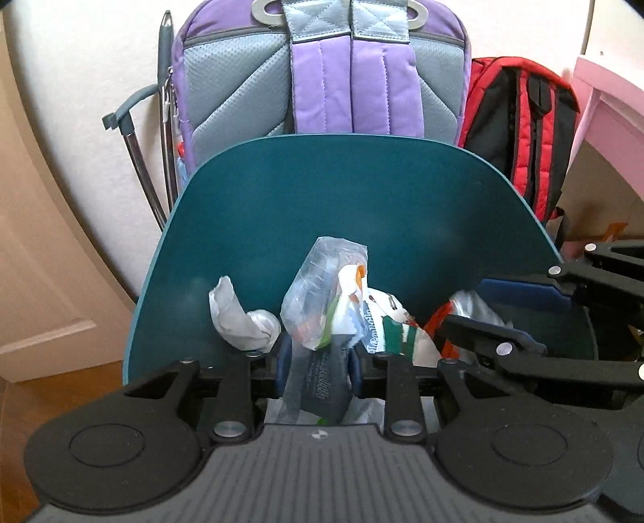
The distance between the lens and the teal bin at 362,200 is 25.9 cm.
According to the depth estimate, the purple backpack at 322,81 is 21.7 cm from the camera.
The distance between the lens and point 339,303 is 14.4 cm.
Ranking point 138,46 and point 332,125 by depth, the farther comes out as point 138,46.
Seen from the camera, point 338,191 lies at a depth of 25.1 cm.
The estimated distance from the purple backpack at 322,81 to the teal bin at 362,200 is 11.1 cm.
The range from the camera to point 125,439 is 4.8 cm.
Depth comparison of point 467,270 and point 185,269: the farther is point 467,270.
